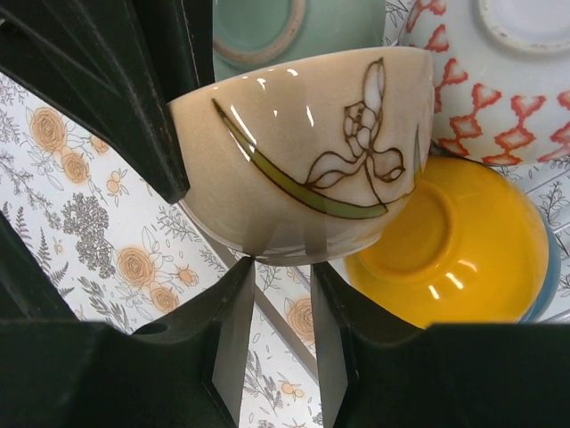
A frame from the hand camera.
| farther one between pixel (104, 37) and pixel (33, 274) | Pixel (33, 274) |
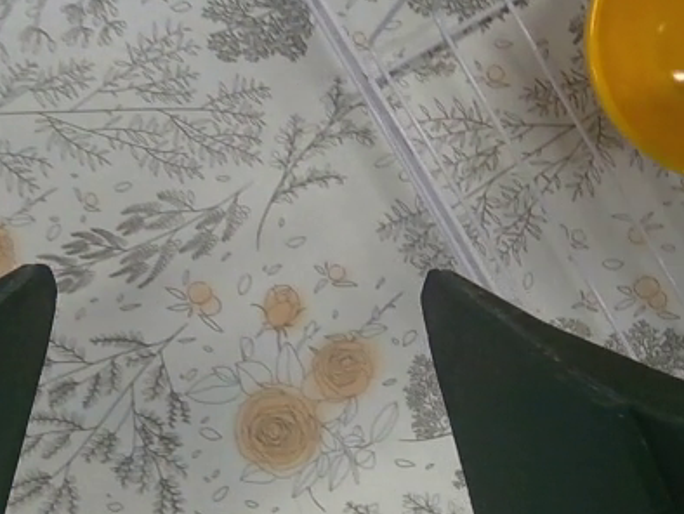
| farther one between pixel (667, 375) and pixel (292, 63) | Pixel (292, 63) |
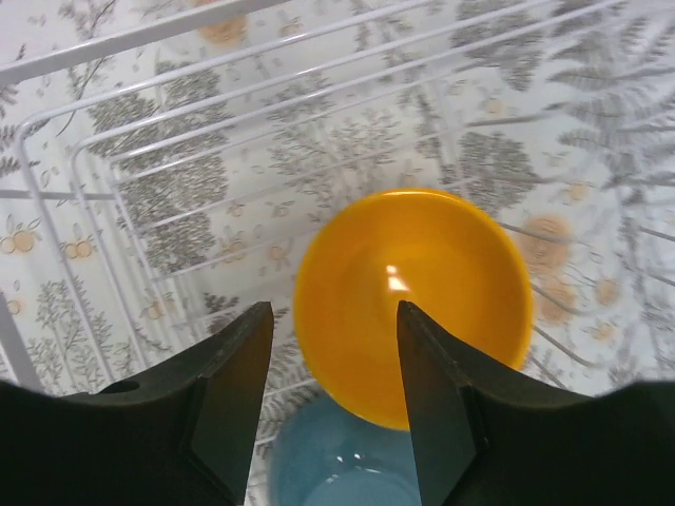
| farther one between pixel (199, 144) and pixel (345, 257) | Pixel (199, 144) |
